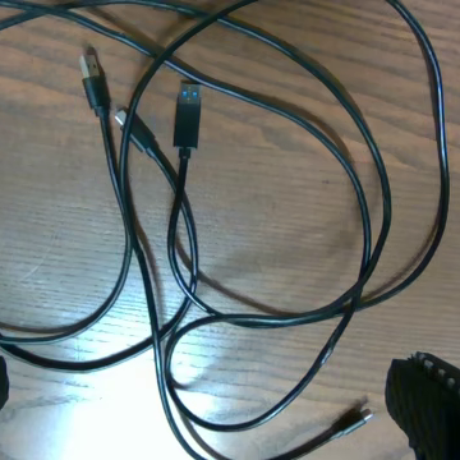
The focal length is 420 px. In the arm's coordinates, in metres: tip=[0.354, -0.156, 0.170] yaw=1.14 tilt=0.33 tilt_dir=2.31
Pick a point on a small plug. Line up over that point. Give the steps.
Small plug: at (96, 88)
Where the gripper would land: (162, 240)
Offset right in the picture: about -0.039 m
Offset up in the picture: about 0.093 m
Picture right, in the arm's axes = (cos(yaw), sin(yaw)) = (cos(1.14), sin(1.14)) = (0.418, 0.909)
Picture up, in the arm's axes = (-sin(yaw), cos(yaw)) = (-0.909, 0.418)
Move = offset right * picture right + offset up * picture up = -0.039 * (0.418, 0.909) + 0.093 * (-0.909, 0.418) = (-0.101, 0.003) m
New position = tip + move = (0.354, -0.156) + (-0.101, 0.003) = (0.253, -0.153) m
Distance to move = sqrt((-0.101)^2 + 0.003^2) = 0.101 m
Lined up before moving (within 0.02 m)? 0.101 >= 0.02, so no
